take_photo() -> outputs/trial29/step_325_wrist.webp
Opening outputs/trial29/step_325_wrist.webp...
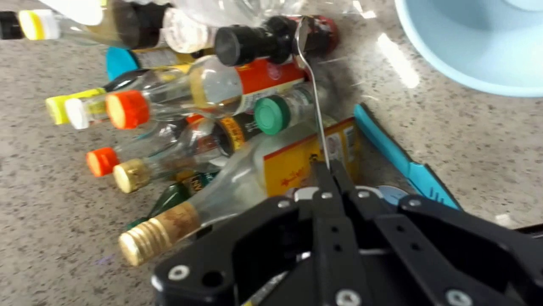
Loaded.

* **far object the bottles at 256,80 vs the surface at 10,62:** the surface at 10,62
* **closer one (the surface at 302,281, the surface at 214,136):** the surface at 302,281
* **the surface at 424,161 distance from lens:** 14.0 inches
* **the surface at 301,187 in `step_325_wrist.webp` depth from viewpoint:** 13.1 inches
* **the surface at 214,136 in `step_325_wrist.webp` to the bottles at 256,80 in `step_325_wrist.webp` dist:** 3.5 inches
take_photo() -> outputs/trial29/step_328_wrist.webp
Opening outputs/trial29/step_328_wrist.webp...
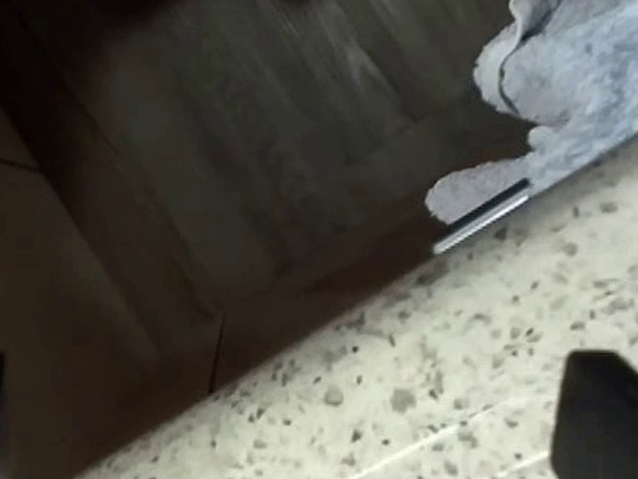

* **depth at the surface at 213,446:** 10.0 inches
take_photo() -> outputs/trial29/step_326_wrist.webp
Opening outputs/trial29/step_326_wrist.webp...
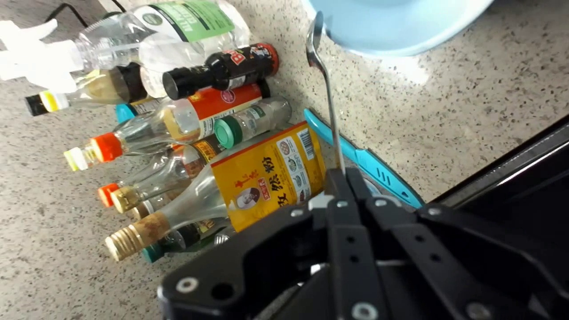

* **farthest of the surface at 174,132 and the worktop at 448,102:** the surface at 174,132
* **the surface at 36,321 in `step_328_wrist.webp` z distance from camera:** 23.5 inches
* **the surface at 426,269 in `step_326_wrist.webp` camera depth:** 3.4 inches
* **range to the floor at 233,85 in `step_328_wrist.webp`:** 43.1 inches
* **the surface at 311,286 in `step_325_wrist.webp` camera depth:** 3.3 inches
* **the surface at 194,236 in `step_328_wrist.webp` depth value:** 43.0 inches
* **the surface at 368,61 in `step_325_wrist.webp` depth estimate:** 14.2 inches
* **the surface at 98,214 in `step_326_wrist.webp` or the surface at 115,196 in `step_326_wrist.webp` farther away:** the surface at 98,214 in `step_326_wrist.webp`
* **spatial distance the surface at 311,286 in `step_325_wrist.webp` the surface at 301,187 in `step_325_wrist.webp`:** 9.8 inches
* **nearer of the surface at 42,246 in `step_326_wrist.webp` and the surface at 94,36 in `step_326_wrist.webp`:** the surface at 94,36 in `step_326_wrist.webp`
